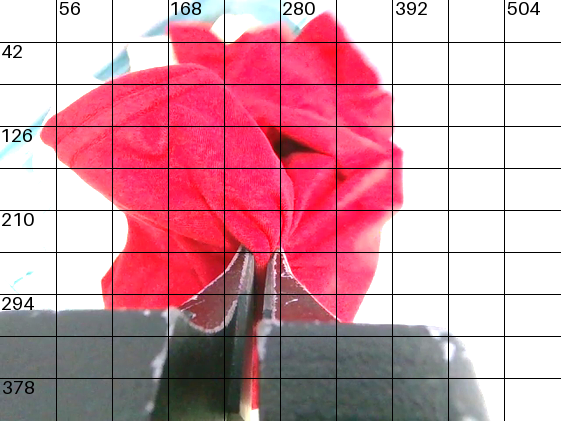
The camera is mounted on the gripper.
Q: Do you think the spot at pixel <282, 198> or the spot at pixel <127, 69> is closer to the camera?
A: Closer: the spot at pixel <282, 198>
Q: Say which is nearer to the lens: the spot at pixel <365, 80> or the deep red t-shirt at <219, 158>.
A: Pretty sure it's the deep red t-shirt at <219, 158>.
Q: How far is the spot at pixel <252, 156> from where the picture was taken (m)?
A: The camera is 0.142 metres from the spot at pixel <252, 156>.
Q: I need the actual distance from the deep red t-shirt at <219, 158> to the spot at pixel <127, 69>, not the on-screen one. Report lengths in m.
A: ~0.218 metres
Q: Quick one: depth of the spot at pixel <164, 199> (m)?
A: 0.135 metres, roughly.
